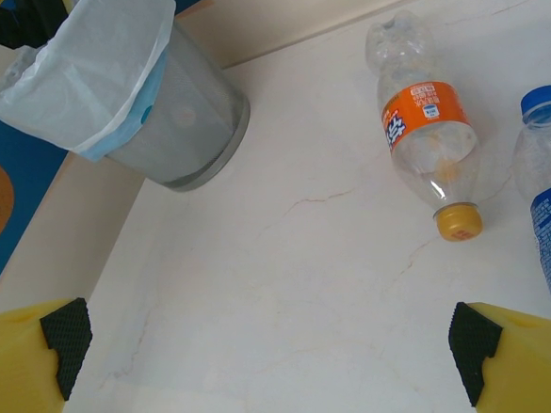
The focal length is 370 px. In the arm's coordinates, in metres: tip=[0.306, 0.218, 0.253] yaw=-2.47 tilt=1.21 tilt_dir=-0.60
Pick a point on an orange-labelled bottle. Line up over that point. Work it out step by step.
Orange-labelled bottle: pixel (427, 141)
Spot straight below the gripper: (486, 407)
Offset right in the image ≈ 0.026 m (measured parallel to the ground, though from here the point appears left of the landing spot)
Offset up in the image ≈ 0.180 m
Image right, in the arm's axes = (cos(yaw), sin(yaw)) = (cos(-2.47), sin(-2.47)) = (-0.783, -0.622)
Image up, in the arm's axes = (-sin(yaw), cos(yaw)) = (0.622, -0.783)
Move = offset right * image right + offset up * image up = 0.026 * (-0.783, -0.622) + 0.180 * (0.622, -0.783) = (0.092, -0.157) m
Target = tip + move = (0.306, 0.218) + (0.092, -0.157) = (0.398, 0.061) m
Length of the move = sqrt(0.092^2 + (-0.157)^2) = 0.182 m
Lined up to begin with (within 0.02 m)? 0.182 >= 0.02, so no
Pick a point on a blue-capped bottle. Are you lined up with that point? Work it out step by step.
Blue-capped bottle: pixel (544, 150)
Spot straight below the gripper: (486, 407)
Offset right in the image ≈ 0.094 m
Offset up in the image ≈ 0.145 m
Image right, in the arm's axes = (cos(yaw), sin(yaw)) = (cos(-2.47), sin(-2.47)) = (-0.783, -0.622)
Image up, in the arm's axes = (-sin(yaw), cos(yaw)) = (0.622, -0.783)
Move = offset right * image right + offset up * image up = 0.094 * (-0.783, -0.622) + 0.145 * (0.622, -0.783) = (0.017, -0.172) m
Target = tip + move = (0.306, 0.218) + (0.017, -0.172) = (0.323, 0.046) m
Length of the move = sqrt(0.017^2 + (-0.172)^2) = 0.173 m
Lined up (within 0.02 m)? 0.173 >= 0.02, so no
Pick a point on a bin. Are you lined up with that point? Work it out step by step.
Bin: pixel (168, 117)
Spot straight below the gripper: (486, 407)
Offset right in the image ≈ -0.255 m
Offset up in the image ≈ 0.335 m
Image right, in the arm's axes = (cos(yaw), sin(yaw)) = (cos(-2.47), sin(-2.47)) = (-0.783, -0.622)
Image up, in the arm's axes = (-sin(yaw), cos(yaw)) = (0.622, -0.783)
Move = offset right * image right + offset up * image up = -0.255 * (-0.783, -0.622) + 0.335 * (0.622, -0.783) = (0.408, -0.104) m
Target = tip + move = (0.306, 0.218) + (0.408, -0.104) = (0.714, 0.114) m
Length of the move = sqrt(0.408^2 + (-0.104)^2) = 0.421 m
Lined up (within 0.02 m)? 0.421 >= 0.02, so no
